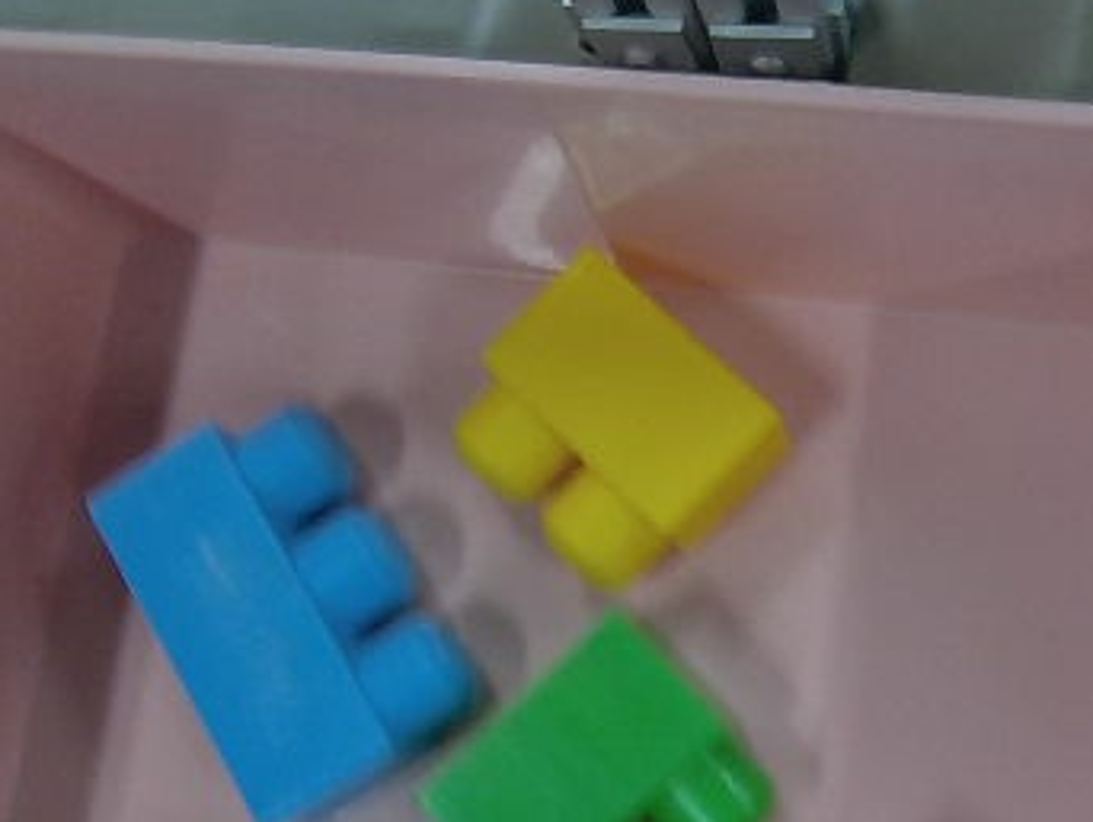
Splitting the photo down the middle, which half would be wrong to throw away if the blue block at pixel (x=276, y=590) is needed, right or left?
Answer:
Left.
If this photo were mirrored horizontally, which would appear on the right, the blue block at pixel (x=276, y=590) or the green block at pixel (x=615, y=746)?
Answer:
The blue block.
